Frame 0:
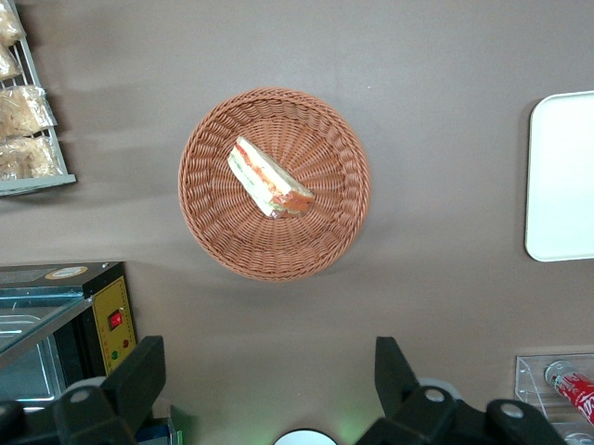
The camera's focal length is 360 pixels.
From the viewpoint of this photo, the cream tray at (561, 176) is 57.1 cm away.
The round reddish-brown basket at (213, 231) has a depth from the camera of 58.5 cm.
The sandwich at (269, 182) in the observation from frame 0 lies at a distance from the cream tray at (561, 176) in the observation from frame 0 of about 46.9 cm.
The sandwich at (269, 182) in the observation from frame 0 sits 49.0 cm from the camera.
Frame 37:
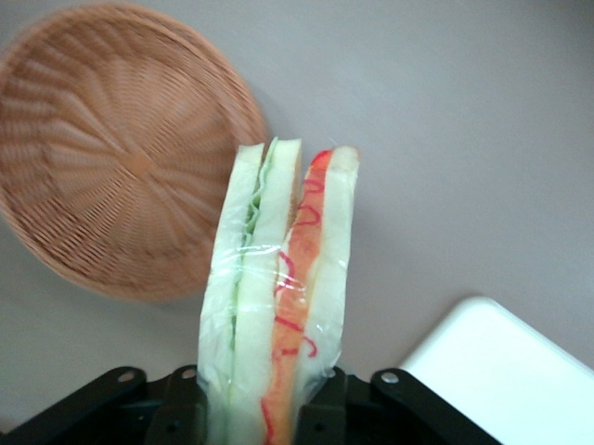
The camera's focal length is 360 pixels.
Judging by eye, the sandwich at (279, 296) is 10.6 cm from the camera.
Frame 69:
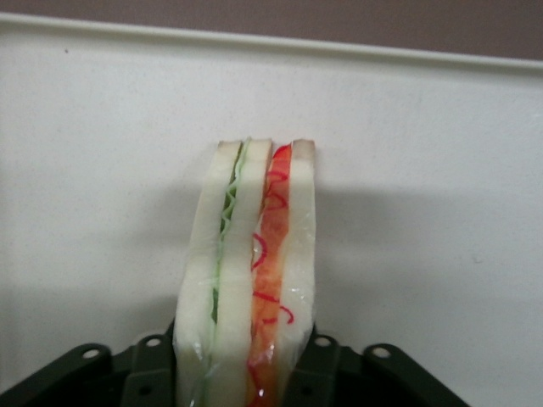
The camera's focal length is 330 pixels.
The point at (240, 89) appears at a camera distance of 16.6 cm.
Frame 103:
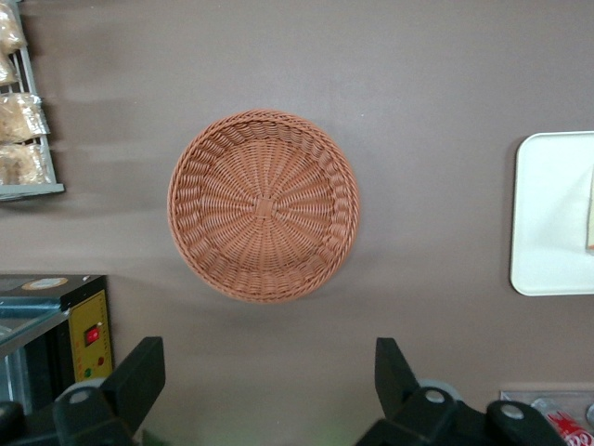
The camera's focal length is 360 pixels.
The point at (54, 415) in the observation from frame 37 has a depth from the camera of 8.6 cm.
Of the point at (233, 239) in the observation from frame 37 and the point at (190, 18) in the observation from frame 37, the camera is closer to the point at (233, 239) in the observation from frame 37.
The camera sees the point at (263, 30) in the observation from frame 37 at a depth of 36.3 cm.
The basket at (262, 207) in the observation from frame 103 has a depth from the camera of 58.6 cm.
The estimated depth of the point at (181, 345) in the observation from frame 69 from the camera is 10.7 cm.
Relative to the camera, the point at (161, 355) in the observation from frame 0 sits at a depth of 14.6 cm.
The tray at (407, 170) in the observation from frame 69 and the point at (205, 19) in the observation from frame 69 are 13.1 cm apart.
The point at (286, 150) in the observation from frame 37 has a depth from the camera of 13.6 cm.
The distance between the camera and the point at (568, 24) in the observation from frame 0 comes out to 52.6 cm.
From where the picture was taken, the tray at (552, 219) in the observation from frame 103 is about 58.5 cm away.
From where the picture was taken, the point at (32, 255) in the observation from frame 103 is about 62.2 cm away.
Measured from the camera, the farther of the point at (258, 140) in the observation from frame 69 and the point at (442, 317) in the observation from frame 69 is the point at (442, 317) in the observation from frame 69.
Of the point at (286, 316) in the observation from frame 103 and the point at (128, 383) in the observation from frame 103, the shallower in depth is the point at (128, 383) in the observation from frame 103.
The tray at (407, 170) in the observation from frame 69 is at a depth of 18.0 cm.
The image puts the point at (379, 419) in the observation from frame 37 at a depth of 9.4 cm.
